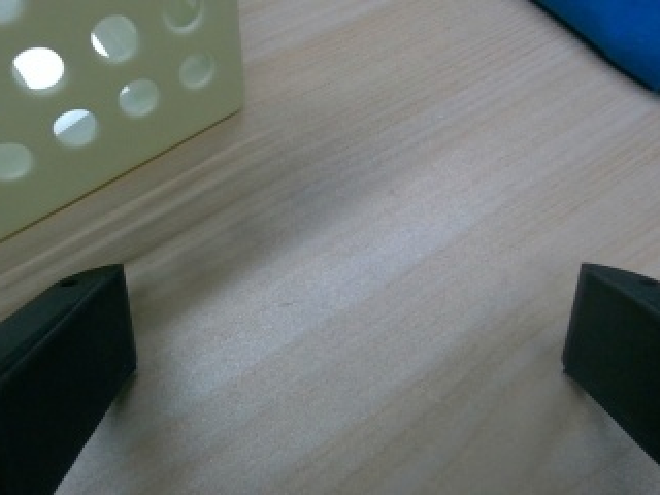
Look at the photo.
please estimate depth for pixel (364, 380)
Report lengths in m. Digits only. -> 0.095
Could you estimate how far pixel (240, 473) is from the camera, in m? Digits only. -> 0.086
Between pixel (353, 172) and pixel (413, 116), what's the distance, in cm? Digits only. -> 2.7
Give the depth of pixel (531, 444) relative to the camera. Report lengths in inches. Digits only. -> 3.6
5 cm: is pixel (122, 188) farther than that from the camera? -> yes
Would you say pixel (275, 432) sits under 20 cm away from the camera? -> yes
